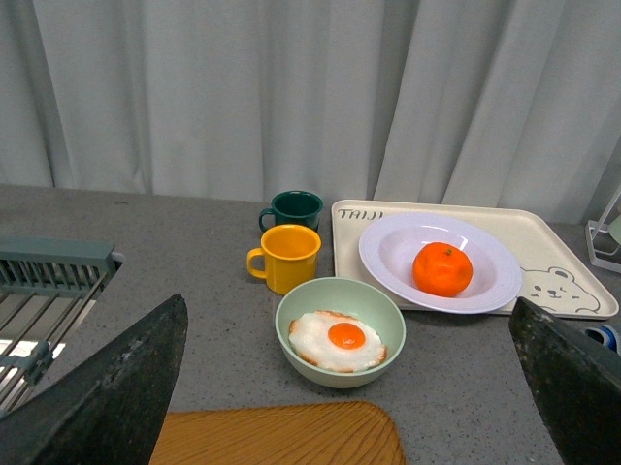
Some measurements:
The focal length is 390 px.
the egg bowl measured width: 13.2 cm
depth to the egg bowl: 42.7 cm
